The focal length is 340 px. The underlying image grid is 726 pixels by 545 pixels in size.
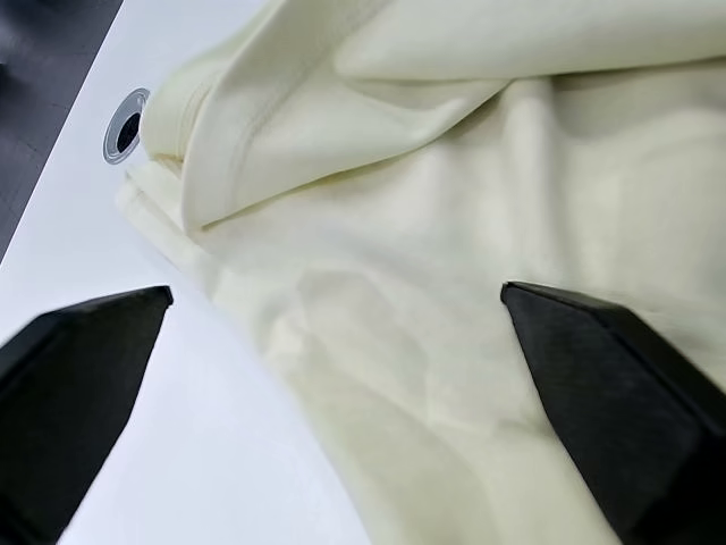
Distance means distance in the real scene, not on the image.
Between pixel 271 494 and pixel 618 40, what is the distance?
0.577 ft

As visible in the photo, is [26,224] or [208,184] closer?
[208,184]

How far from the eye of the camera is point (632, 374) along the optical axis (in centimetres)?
5.6

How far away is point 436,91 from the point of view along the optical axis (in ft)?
0.339

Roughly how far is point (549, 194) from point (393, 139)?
0.161 ft

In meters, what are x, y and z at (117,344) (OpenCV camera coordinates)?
(-0.055, 0.013, 0.077)

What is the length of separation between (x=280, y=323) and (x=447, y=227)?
0.066 m

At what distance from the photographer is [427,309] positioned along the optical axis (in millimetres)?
103

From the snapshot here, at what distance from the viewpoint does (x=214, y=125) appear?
0.115 metres

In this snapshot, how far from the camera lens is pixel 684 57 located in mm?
81

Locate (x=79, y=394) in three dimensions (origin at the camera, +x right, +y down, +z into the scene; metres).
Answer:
(-0.054, 0.020, 0.065)

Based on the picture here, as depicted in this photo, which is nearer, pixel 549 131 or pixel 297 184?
pixel 549 131

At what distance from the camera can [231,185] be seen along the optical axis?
0.130 metres

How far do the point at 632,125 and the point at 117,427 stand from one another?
5.98 inches

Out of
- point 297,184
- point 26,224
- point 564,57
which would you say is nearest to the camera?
point 564,57

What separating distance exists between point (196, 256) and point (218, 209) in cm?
2.5

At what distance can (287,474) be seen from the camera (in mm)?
128

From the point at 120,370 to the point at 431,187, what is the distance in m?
0.094

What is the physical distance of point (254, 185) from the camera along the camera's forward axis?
129 millimetres

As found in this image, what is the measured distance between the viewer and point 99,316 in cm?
7.1

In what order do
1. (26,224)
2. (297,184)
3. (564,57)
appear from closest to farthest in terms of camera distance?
(564,57) → (297,184) → (26,224)

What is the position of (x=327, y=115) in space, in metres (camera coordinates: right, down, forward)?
(-0.012, -0.056, 0.112)

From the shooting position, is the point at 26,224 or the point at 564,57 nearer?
the point at 564,57
